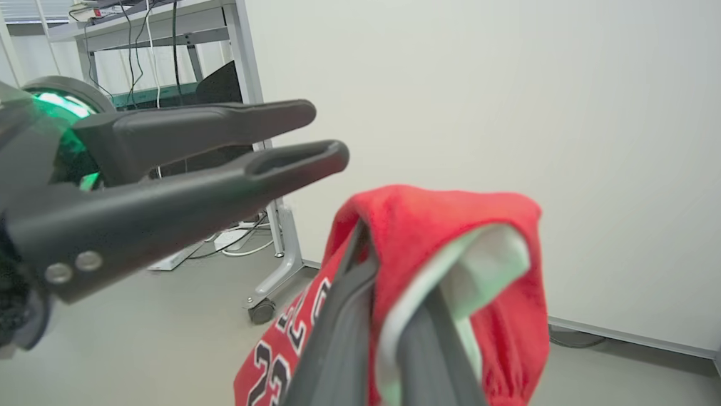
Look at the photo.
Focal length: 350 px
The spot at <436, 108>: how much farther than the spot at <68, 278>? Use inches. 22 in
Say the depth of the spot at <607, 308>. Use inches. 25 in
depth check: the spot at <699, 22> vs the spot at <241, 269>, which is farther the spot at <241, 269>
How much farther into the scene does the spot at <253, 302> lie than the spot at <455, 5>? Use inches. 13 in
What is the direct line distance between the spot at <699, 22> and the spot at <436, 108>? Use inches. 16 in
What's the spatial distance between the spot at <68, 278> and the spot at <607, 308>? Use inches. 31 in
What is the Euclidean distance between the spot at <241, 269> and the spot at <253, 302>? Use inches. 12 in
